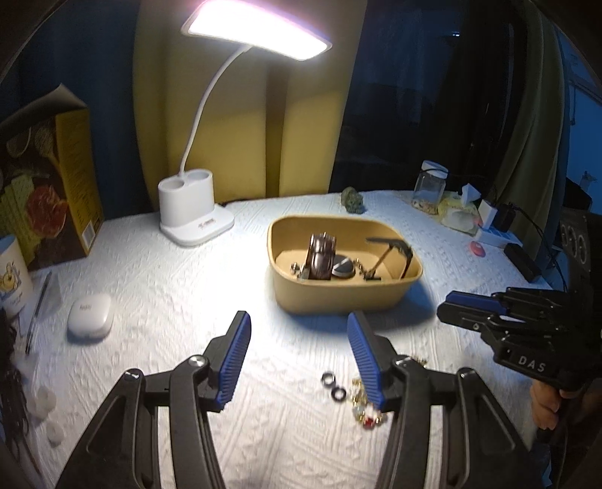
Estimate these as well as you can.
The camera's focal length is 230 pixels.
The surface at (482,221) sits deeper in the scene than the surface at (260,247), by 9.4 centimeters.
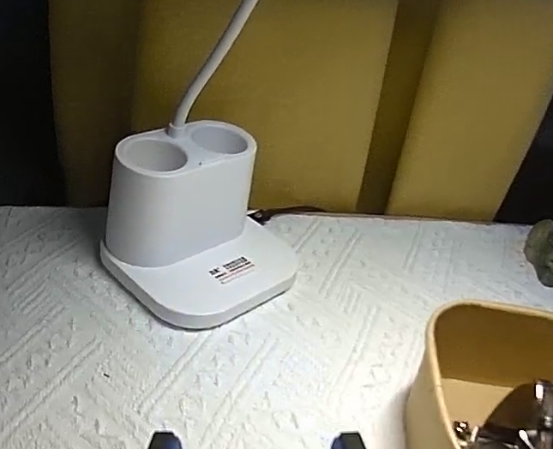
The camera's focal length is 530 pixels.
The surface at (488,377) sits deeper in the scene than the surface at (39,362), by 3.5 centimeters.
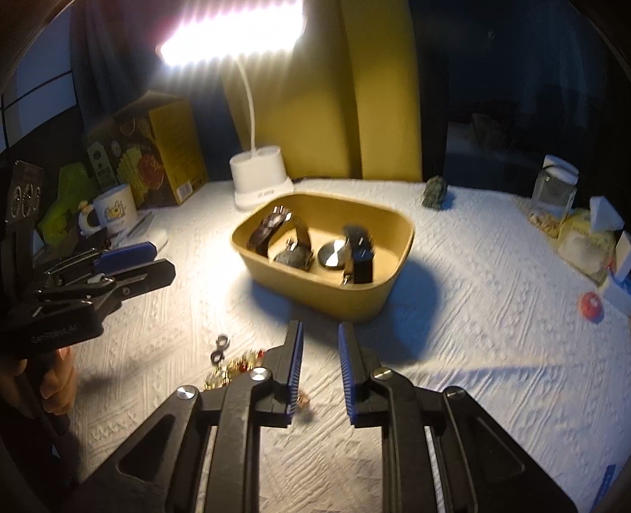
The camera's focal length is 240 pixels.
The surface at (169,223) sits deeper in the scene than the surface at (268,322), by 17.0 centimeters.
